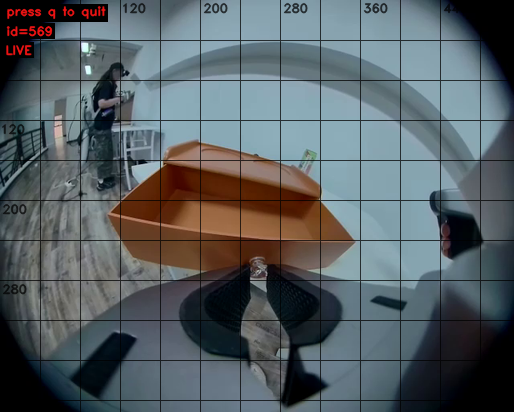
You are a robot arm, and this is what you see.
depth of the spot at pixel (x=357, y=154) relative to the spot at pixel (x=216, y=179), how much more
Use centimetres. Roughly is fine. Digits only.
38
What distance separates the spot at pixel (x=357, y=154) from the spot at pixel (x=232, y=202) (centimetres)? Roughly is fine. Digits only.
78
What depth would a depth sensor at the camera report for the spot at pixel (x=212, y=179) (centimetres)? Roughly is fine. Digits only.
18
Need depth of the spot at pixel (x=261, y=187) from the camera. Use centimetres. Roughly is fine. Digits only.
20
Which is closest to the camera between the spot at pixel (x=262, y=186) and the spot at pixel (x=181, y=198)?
spot at pixel (x=181, y=198)
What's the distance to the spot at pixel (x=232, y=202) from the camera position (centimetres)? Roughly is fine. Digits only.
19
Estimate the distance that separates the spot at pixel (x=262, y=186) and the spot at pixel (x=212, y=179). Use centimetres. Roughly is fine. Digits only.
8
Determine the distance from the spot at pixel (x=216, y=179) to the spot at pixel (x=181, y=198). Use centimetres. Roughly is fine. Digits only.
6
